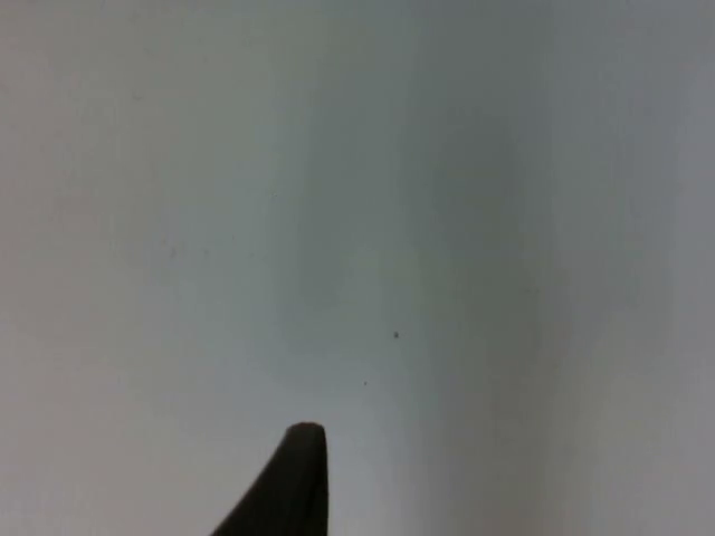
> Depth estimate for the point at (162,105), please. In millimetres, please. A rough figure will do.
328 mm
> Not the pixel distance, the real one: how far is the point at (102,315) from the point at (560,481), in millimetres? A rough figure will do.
225 mm
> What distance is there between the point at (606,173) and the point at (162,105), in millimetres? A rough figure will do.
212 mm
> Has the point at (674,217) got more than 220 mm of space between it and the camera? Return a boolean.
True
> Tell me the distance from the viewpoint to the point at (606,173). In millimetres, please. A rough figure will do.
321 mm
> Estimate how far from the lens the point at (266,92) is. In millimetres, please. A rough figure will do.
328 mm
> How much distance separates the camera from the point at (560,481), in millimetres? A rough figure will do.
311 mm
